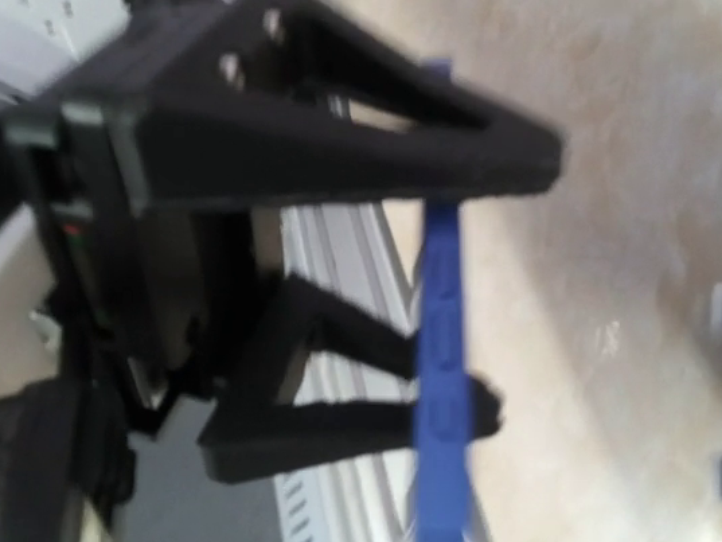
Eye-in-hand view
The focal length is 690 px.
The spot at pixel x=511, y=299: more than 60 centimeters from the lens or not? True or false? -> false
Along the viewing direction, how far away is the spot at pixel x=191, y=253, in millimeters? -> 148 millimeters or so.
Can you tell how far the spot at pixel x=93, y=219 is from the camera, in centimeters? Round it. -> Approximately 13 centimeters.
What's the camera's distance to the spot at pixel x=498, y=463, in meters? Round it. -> Around 0.28 meters.
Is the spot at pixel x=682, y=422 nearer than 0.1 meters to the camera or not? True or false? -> false
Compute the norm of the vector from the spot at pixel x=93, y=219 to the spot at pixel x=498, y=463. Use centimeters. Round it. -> About 21 centimeters apart.
